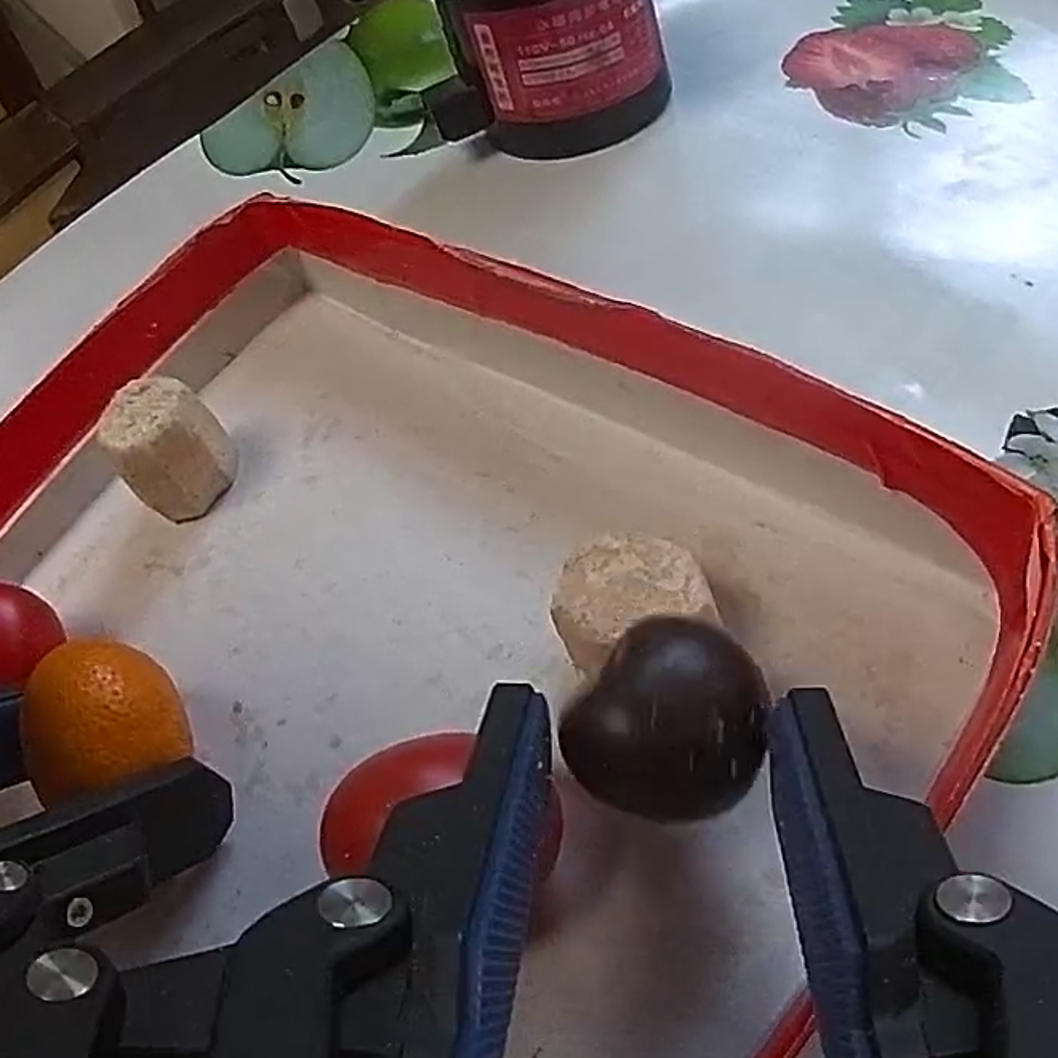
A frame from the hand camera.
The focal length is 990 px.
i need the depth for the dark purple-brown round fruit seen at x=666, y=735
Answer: 11.4 cm
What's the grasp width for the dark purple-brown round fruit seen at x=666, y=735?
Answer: 2.4 cm
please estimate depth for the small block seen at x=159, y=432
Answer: 18.3 cm
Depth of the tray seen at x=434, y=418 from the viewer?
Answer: 20.3 cm
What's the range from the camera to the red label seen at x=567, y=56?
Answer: 23.9 cm
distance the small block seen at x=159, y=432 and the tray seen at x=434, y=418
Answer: 5.8 cm
